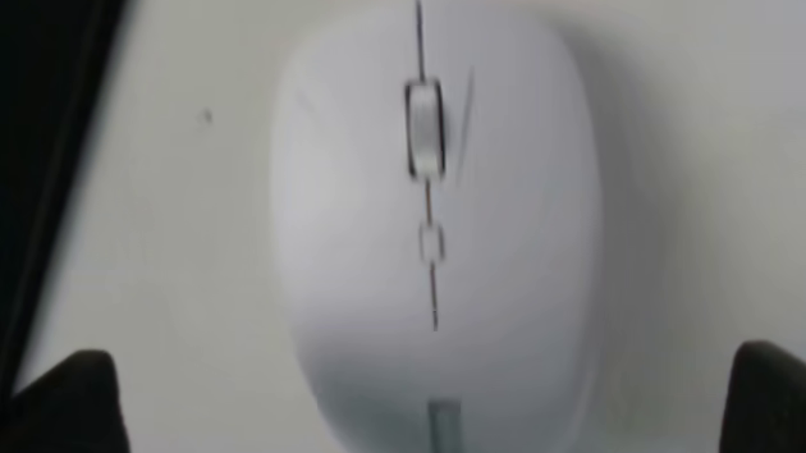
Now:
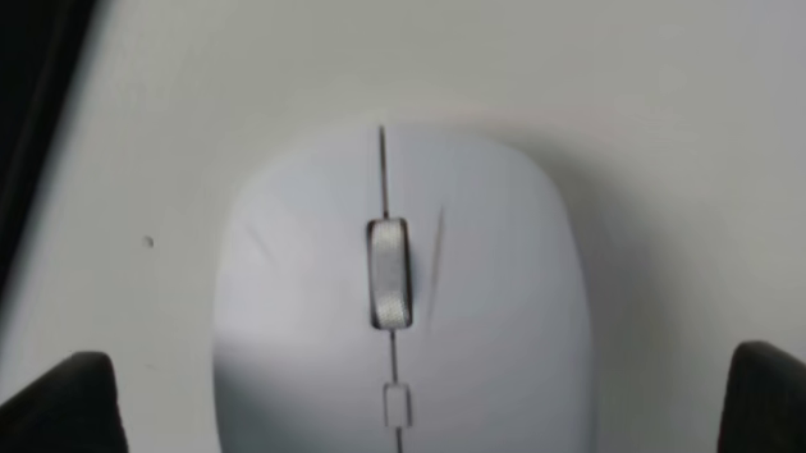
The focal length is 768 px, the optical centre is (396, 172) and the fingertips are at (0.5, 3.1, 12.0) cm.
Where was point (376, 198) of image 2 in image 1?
[413, 62]
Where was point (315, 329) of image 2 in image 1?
[356, 178]
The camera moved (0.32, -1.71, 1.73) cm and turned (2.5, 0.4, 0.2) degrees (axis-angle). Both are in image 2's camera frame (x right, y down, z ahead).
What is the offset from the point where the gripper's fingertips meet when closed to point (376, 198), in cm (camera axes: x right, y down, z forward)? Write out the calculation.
In image 1: (413, 62)
Lens distortion: small
Without the rotation = (413, 62) rotated by (-2.5, -0.4, -0.2) degrees = (407, 96)
Disparity in y = 96 - 198 = -102 px
Pixels from centre = 96 - 172 = -76 px
Depth = (focal length * move down - pixels from centre * move ahead) / disparity = (768 * (-1.71) - (-76) * 1.73) / (-102) = (-1313.28 - (-131.48)) / (-102) = -1181.8 / (-102) = 11.6 cm
Right of the camera = (x - centre x) * depth / focal length = (376 - 396) * 11.6 / 768 = -0.3 cm
Down from the camera = (y - centre y) * depth / focal length = (198 - 172) * 11.6 / 768 = 0.4 cm
Offset = (right, down, depth) - fingertips = (-0.3, 0.4, 11.6) - (0.5, 3.1, 12.0) = (-0.8, -2.7, -0.4) cm
Is that point where the fingertips would close? no
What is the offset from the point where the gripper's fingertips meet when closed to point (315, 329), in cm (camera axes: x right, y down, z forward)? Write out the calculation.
In image 1: (356, 178)
Lens distortion: small
Without the rotation = (356, 178) rotated by (-2.5, -0.4, -0.2) degrees = (351, 212)
Disparity in y = 212 - 329 = -117 px
Pixels from centre = 212 - 172 = 40 px
Depth = (focal length * move down - pixels from centre * move ahead) / disparity = (768 * (-1.71) - 40 * 1.73) / (-117) = (-1313.28 - 69.2) / (-117) = -1382.48 / (-117) = 11.8 cm
Right of the camera = (x - centre x) * depth / focal length = (315 - 396) * 11.8 / 768 = -1.2 cm
Down from the camera = (y - centre y) * depth / focal length = (329 - 172) * 11.8 / 768 = 2.4 cm
Offset = (right, down, depth) - fingertips = (-1.2, 2.4, 11.8) - (0.5, 3.1, 12.0) = (-1.7, -0.7, -0.2) cm
Is that point where the fingertips would close? yes
